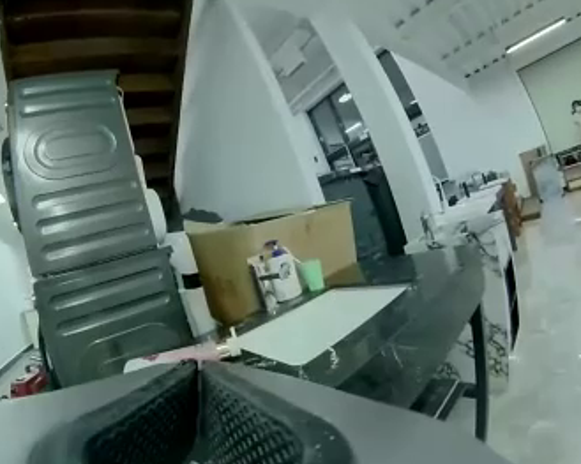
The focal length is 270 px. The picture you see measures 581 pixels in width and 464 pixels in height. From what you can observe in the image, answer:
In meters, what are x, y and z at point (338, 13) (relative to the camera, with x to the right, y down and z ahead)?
(0.488, -1.689, 1.830)

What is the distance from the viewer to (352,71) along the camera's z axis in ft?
6.302

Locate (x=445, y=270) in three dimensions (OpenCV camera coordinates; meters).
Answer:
(0.404, 0.096, 0.688)

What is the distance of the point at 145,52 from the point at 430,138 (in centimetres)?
625.5

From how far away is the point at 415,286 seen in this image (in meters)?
0.648

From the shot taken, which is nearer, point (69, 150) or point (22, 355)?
point (69, 150)

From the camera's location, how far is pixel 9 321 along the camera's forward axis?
2.435 meters

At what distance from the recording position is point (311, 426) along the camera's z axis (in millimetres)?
67

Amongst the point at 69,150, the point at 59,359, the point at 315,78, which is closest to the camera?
the point at 59,359

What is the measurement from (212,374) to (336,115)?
676.5 centimetres

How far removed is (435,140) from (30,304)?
883.5cm

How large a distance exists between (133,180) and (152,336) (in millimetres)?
601

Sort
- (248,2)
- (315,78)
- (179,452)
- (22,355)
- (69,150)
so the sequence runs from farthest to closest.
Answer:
(315,78) → (22,355) → (248,2) → (69,150) → (179,452)

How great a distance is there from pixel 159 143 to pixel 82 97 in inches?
52.79

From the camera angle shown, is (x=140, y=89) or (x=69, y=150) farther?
(x=140, y=89)

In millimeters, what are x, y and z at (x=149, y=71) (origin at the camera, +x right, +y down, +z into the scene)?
(-989, -1251, 1630)

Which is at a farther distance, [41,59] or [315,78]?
[315,78]

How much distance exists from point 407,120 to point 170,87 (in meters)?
1.781

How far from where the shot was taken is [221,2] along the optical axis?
1430 mm

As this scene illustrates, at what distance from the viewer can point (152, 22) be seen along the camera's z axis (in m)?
1.364

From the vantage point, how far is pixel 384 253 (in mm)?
1955

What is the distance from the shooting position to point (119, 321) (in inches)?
29.91

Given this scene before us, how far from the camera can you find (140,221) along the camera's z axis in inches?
34.31
